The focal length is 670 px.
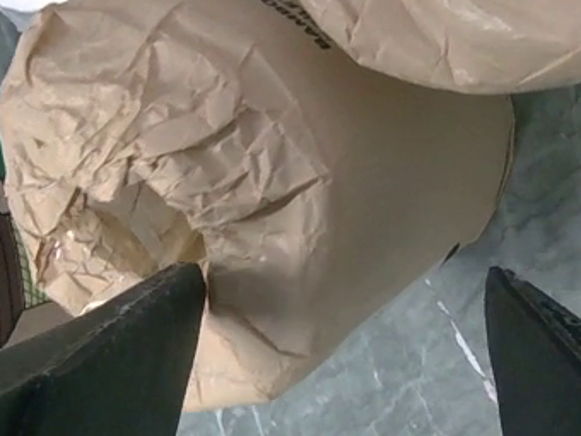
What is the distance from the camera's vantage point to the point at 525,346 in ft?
0.370

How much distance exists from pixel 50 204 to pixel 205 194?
0.058 m

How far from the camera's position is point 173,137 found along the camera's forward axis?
0.125m

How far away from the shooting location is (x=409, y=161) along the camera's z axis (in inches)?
5.90

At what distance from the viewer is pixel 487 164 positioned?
19.6cm

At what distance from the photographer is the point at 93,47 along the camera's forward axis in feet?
0.444

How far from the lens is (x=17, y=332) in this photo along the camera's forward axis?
0.826ft

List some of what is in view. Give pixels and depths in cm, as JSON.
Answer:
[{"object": "tan roll", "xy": [252, 194], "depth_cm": 12.6}]

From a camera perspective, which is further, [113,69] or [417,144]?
[417,144]

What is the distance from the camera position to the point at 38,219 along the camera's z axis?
0.565ft

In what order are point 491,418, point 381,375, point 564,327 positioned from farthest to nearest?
point 381,375, point 491,418, point 564,327

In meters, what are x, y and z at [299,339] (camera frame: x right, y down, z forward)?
(0.002, 0.026, 0.146)

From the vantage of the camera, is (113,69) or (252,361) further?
(252,361)

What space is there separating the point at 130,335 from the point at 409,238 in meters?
0.075

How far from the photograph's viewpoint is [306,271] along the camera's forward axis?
135mm

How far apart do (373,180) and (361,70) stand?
0.025 m

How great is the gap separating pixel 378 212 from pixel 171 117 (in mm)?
47

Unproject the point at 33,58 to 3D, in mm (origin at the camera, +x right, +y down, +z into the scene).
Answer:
(-52, -32, 142)
